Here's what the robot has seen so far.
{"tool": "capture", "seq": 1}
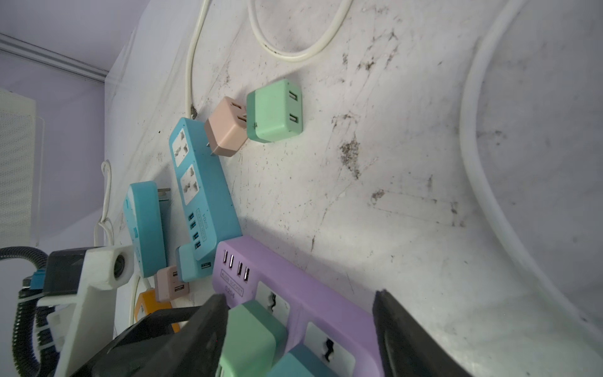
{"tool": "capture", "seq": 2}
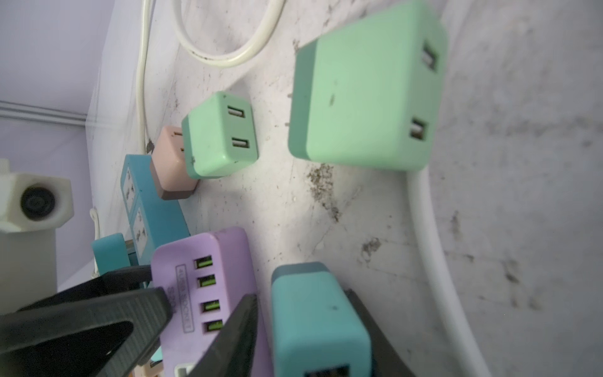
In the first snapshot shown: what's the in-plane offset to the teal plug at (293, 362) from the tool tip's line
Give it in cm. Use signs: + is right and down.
(-0.1, 5.7)

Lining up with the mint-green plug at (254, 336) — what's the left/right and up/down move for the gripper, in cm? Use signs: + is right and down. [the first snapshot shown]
(-2.6, 5.7)

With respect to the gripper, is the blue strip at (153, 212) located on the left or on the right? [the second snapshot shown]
left

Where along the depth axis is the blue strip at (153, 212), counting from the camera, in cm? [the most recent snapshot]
18.9

